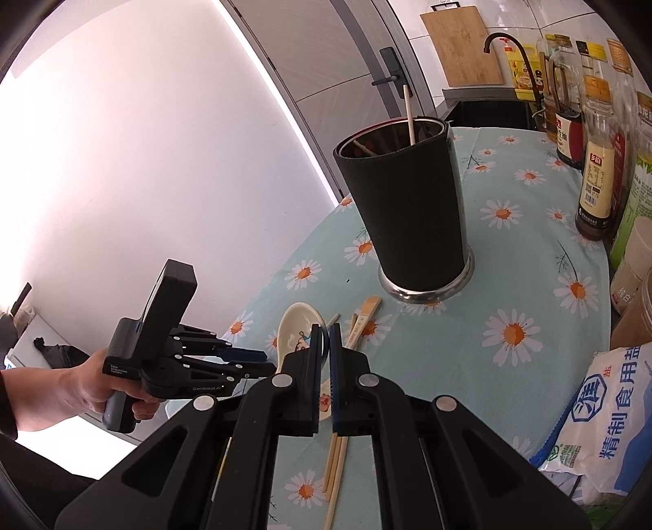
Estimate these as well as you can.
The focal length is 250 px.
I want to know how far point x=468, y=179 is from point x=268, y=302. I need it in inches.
15.3 inches.
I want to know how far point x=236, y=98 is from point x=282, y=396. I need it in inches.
64.4 inches.
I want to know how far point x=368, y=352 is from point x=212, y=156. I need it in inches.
54.8 inches.
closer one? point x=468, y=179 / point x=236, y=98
Point x=468, y=179.
